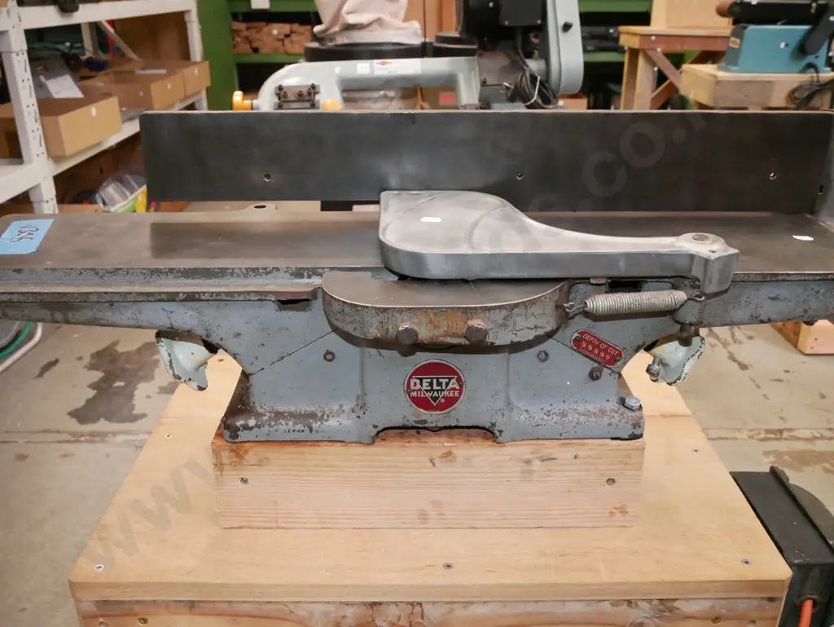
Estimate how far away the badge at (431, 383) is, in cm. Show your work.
Edges: (404, 386), (464, 386)
True size ≈ 5.5 cm
Size in pixels = 464 - 404 = 60 px
Focal length ≈ 820 px
Distance from the camera = focal length * true size / size in pixels = 820 * 5.5 / 60 = 75.2 cm
